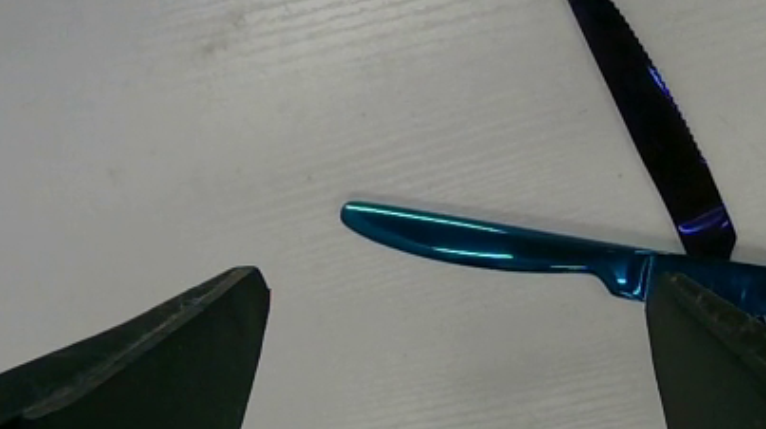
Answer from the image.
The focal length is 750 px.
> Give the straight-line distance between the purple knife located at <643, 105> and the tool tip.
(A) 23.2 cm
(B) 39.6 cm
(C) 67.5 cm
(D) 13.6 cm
(D) 13.6 cm
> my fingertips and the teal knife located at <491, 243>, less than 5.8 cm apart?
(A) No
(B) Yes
(A) No
